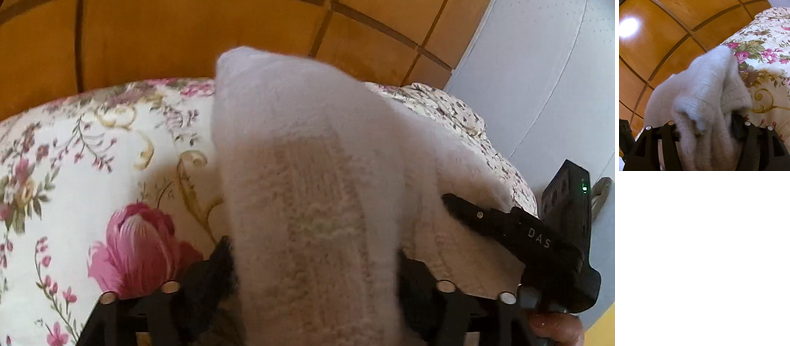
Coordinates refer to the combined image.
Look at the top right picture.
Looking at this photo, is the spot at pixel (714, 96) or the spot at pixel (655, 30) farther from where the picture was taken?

spot at pixel (655, 30)

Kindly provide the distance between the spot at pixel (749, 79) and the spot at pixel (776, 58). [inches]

2.9

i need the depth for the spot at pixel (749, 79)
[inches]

5.0

